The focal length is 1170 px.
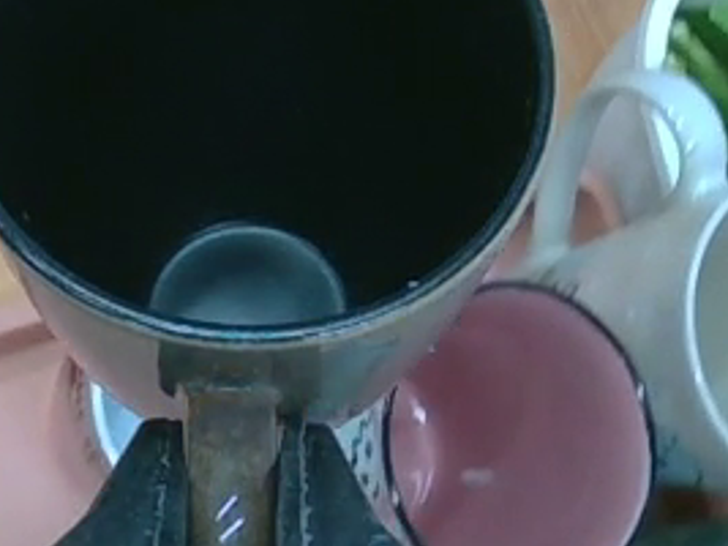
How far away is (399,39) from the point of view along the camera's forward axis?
0.155 meters

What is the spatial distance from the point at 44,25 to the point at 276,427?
0.056 m

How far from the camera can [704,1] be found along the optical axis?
49.1cm

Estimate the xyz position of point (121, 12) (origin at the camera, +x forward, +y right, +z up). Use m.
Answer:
(0.149, -0.032, 0.033)

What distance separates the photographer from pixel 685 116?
35.1cm

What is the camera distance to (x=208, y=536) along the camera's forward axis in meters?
0.102

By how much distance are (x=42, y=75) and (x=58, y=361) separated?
0.247 metres

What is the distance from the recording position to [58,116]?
14.8 centimetres

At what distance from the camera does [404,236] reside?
0.564ft

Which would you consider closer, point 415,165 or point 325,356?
point 325,356

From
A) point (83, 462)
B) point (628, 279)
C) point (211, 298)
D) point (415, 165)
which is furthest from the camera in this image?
point (83, 462)

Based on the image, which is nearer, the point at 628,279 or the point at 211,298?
the point at 211,298

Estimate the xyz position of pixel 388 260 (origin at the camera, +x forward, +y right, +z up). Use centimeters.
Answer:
(17.9, 0.3, 0.2)

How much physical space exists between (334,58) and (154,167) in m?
0.031

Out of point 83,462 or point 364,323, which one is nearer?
point 364,323

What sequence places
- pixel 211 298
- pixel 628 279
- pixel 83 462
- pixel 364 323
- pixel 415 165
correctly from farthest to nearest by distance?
pixel 83 462
pixel 628 279
pixel 211 298
pixel 415 165
pixel 364 323

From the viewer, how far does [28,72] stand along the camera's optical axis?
0.138m

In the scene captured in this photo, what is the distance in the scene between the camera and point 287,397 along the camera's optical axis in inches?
5.17

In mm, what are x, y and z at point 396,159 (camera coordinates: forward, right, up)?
(167, 4, 16)

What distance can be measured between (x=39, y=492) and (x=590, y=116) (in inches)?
8.41

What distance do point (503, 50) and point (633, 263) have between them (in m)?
0.221

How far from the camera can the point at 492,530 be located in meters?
0.363

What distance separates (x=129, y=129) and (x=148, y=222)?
2.0 cm
